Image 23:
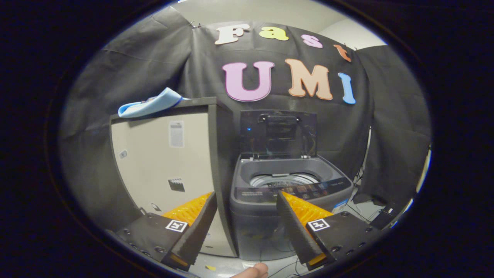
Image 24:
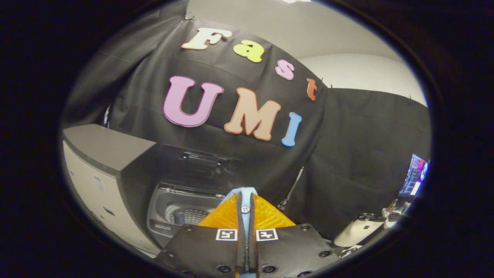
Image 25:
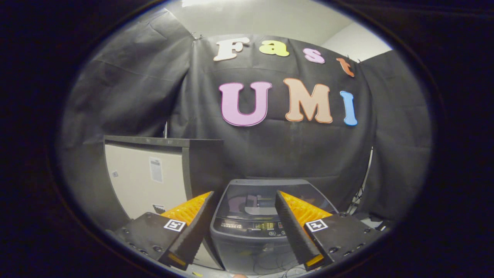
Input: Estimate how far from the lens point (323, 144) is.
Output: 63.7 cm
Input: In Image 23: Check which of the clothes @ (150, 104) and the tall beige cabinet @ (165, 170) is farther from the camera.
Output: the tall beige cabinet
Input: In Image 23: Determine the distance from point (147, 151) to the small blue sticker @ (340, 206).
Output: 56.8 cm
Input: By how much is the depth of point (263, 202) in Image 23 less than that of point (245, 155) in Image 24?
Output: 50.4 cm
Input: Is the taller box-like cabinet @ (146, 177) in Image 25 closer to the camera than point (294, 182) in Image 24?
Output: yes
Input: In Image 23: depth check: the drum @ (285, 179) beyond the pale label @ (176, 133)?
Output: yes
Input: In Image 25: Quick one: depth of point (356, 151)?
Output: 62.5 cm
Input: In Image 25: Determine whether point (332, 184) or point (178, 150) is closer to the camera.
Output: point (178, 150)
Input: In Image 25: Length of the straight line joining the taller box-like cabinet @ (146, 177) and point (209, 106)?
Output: 60.1 cm
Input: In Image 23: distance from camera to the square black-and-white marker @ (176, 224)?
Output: 5.7 cm
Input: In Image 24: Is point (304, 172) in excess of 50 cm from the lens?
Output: yes
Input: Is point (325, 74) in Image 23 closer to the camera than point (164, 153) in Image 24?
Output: no
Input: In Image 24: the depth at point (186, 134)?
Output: 60.7 cm
